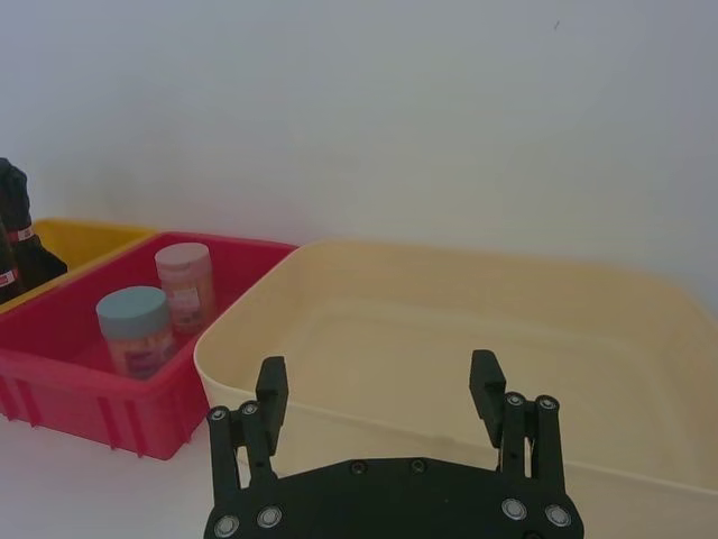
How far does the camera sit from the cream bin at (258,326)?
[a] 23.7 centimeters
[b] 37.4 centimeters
b
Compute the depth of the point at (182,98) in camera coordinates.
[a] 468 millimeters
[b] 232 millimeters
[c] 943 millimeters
a
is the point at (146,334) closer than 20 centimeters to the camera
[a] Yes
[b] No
b
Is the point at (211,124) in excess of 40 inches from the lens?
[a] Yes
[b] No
b
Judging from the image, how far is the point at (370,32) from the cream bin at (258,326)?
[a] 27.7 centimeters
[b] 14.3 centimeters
a
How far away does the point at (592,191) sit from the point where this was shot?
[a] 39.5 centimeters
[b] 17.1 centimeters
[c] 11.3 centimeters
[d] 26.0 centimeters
a
